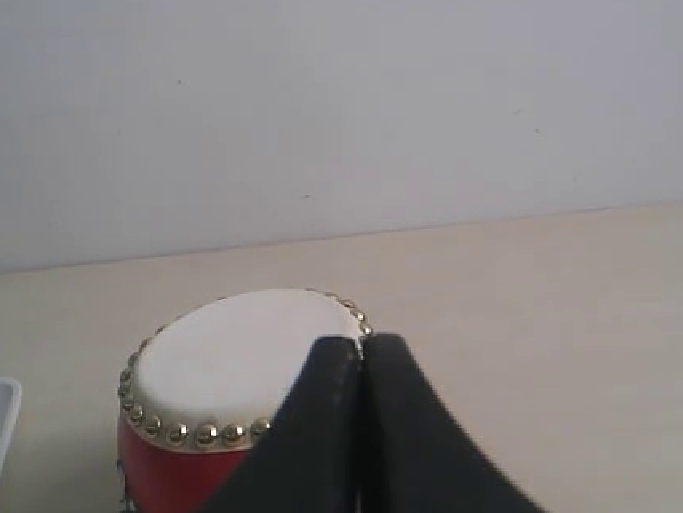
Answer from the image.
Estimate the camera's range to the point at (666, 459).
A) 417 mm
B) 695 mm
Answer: A
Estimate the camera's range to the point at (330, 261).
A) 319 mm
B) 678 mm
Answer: B
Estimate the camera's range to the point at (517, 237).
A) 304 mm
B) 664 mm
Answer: B
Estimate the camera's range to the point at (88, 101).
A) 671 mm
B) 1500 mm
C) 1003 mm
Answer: A
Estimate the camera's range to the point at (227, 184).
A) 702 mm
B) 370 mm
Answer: A
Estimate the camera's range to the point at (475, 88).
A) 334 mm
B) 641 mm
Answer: B
